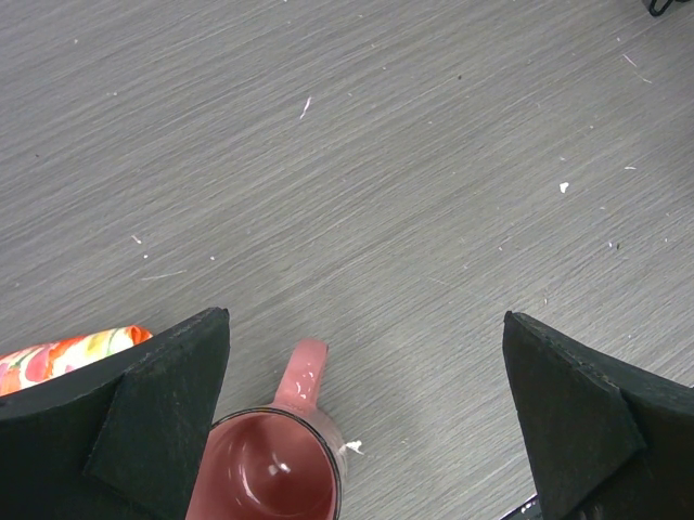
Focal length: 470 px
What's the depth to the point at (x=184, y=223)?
40.2 cm
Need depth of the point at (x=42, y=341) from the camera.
38.1 cm
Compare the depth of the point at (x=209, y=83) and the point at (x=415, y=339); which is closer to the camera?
the point at (x=415, y=339)
